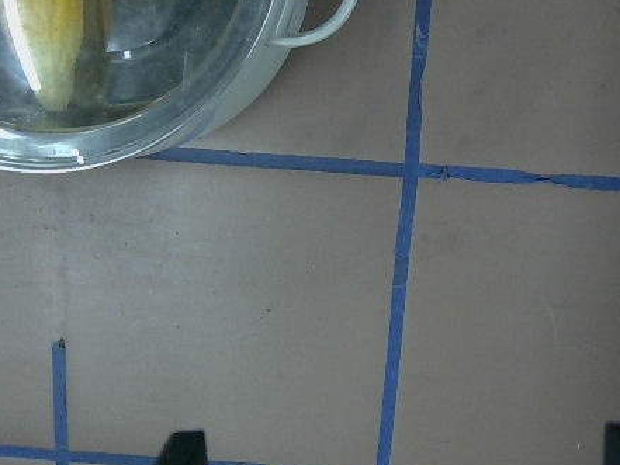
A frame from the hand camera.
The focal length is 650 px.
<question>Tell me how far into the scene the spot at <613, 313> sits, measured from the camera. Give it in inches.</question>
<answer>18.1 inches</answer>
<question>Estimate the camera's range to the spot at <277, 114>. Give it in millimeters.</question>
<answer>442 millimeters</answer>
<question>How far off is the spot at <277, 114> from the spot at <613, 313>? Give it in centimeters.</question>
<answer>27.7 centimeters</answer>
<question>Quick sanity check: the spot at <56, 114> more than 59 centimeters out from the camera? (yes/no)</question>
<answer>no</answer>
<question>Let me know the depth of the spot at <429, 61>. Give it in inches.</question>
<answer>16.8 inches</answer>
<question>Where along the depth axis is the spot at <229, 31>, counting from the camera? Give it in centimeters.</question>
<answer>31.2 centimeters</answer>
